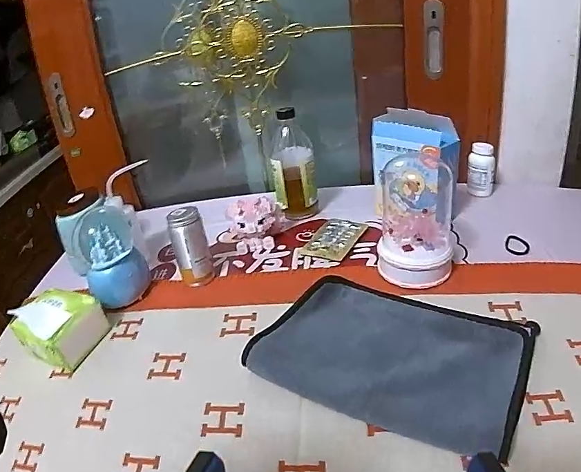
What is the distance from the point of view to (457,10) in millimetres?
670

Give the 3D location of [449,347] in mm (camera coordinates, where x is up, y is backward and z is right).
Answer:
(-118, -429, 174)

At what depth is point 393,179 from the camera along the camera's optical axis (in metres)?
0.508

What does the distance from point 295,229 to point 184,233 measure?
0.208 metres

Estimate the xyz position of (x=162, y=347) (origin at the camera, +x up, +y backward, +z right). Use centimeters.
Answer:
(-13.6, -51.9, -16.9)

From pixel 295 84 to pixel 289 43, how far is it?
0.290 ft

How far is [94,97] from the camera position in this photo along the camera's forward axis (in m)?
0.815

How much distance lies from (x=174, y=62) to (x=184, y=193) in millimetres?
308

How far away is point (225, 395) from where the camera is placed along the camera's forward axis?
433 millimetres

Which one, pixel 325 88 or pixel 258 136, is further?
pixel 258 136

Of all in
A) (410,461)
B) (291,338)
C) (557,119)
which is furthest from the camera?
(557,119)

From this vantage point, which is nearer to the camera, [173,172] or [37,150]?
[173,172]

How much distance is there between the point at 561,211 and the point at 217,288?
63.8 cm

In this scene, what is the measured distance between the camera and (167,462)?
1.207ft

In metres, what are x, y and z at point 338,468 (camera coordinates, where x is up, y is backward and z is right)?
(-0.207, -0.337, 0.041)

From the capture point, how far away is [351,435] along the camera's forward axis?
1.198 ft

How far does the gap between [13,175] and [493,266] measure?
72.87 inches

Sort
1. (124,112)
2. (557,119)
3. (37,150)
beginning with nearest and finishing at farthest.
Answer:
1. (557,119)
2. (124,112)
3. (37,150)

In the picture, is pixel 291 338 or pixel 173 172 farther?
pixel 173 172

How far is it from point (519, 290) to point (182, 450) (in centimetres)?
46.9

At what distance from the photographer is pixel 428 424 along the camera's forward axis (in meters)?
0.345

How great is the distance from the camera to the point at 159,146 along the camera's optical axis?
903mm

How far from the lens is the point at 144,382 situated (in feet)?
1.542
